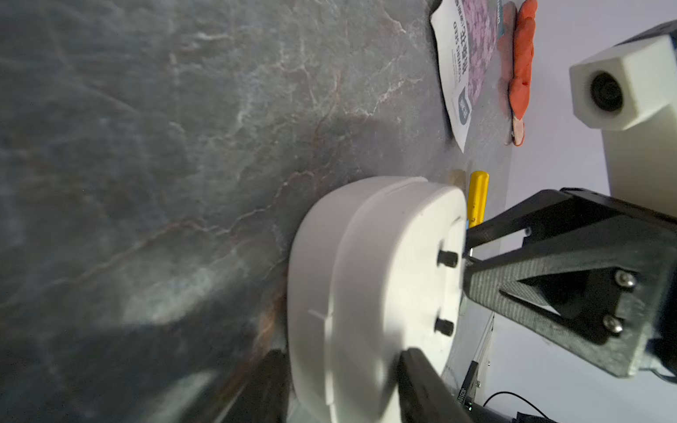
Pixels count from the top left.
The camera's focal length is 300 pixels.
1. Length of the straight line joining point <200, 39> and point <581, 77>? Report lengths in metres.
0.159
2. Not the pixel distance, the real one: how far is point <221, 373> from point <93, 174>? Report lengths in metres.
0.062
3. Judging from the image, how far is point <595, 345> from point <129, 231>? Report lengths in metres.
0.175
